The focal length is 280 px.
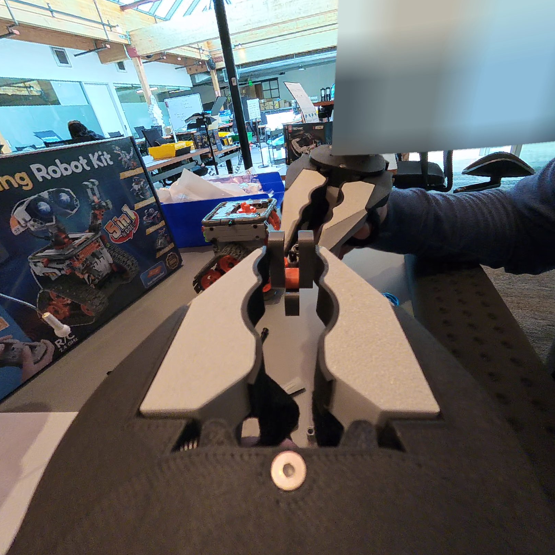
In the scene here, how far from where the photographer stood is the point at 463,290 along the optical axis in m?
0.328

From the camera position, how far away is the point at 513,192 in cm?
35.0

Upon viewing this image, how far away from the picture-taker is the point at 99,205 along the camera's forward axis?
1.304 ft

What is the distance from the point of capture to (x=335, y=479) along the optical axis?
1.86 inches

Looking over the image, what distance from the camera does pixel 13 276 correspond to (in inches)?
12.52

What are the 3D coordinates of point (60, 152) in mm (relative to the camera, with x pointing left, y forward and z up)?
(264, 355, 151)

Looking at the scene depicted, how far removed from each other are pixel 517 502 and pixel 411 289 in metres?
0.351

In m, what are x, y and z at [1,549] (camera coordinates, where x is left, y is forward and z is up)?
(0.185, 0.196, -0.184)

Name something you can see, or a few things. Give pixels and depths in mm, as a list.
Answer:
- bench (139, 323): 404 mm
- blue bin (189, 220): 583 mm

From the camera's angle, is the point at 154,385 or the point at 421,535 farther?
the point at 154,385

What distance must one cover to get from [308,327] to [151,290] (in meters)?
0.292

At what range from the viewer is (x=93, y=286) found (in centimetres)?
39.5

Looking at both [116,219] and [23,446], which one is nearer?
[23,446]

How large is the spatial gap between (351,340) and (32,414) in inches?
14.24

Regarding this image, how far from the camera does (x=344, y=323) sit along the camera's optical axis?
0.085 meters

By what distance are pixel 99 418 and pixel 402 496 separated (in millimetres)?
63

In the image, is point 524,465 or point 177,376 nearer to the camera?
point 524,465

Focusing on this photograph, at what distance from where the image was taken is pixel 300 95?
2.084m
